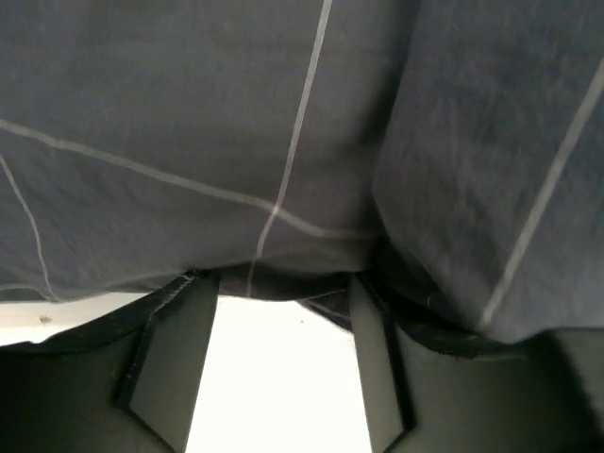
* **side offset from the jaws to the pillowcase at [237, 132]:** Left by 1.4 cm.
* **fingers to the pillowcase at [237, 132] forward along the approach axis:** 1.9 cm.
